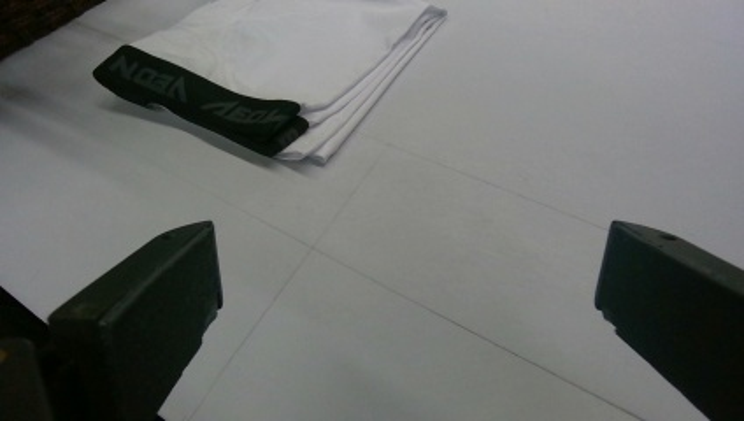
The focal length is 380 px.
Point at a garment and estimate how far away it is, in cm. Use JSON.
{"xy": [306, 57], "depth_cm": 31.7}
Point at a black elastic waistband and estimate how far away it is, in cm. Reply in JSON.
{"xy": [258, 123], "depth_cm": 24.9}
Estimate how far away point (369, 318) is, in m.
0.199
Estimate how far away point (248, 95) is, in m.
0.291
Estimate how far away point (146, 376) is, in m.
0.061
